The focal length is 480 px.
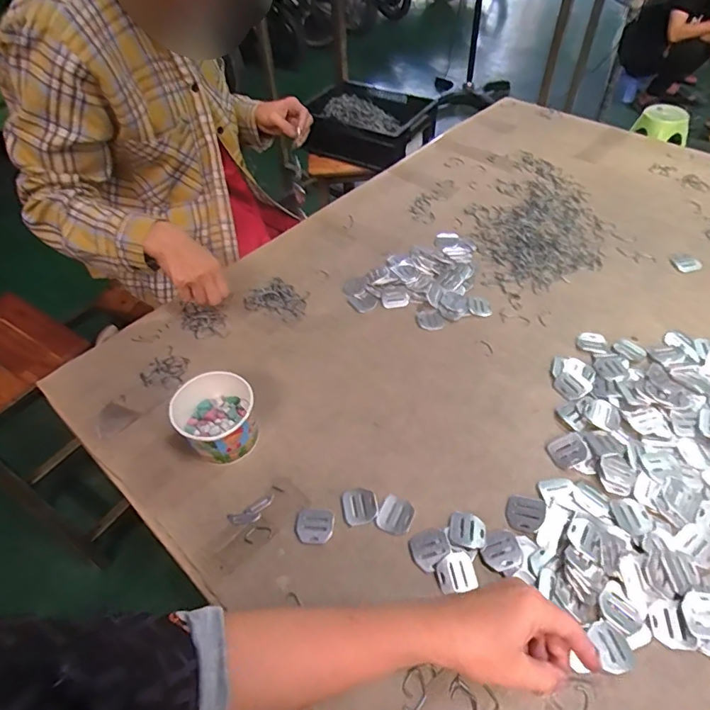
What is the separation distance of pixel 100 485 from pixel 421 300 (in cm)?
123.8

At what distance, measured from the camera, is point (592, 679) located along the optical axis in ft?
1.392

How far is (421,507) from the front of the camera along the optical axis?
1.760ft

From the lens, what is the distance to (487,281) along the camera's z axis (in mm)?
796

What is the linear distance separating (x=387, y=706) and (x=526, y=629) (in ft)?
0.549

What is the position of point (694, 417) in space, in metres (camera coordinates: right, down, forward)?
(0.409, 0.075, 0.586)

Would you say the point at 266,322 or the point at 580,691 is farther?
the point at 266,322

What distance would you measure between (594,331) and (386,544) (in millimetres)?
433

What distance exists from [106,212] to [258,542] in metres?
0.521

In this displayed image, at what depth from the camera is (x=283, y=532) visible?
0.529 metres

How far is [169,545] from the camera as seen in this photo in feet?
1.741

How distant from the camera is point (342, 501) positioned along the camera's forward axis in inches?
21.62

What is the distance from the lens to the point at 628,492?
535 mm

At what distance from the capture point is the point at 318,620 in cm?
36.9

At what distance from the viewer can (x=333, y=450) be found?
59.1 centimetres

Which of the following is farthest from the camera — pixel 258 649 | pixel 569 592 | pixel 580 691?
pixel 569 592

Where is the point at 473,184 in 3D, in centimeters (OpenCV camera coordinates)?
(24.4, -35.0, 99.7)

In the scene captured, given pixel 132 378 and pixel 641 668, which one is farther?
pixel 132 378

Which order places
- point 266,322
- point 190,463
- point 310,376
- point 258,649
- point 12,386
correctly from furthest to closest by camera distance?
point 12,386, point 266,322, point 310,376, point 190,463, point 258,649

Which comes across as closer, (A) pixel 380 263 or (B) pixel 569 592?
(B) pixel 569 592

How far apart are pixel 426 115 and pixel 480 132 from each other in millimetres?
276

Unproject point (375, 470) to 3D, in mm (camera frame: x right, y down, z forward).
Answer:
(24, 136, 569)

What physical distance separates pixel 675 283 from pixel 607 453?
0.369m
